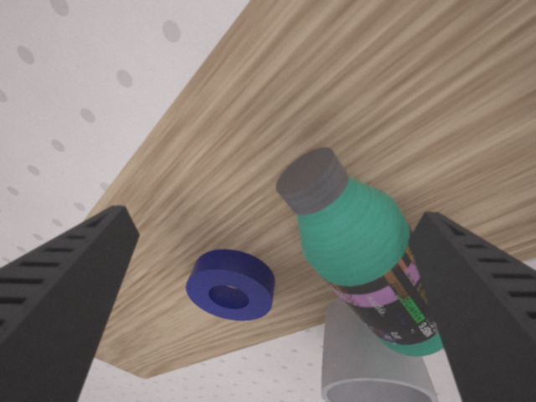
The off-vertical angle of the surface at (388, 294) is 77°.
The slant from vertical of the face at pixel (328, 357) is 5°.
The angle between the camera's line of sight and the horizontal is 52°.
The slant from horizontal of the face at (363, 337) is 85°.
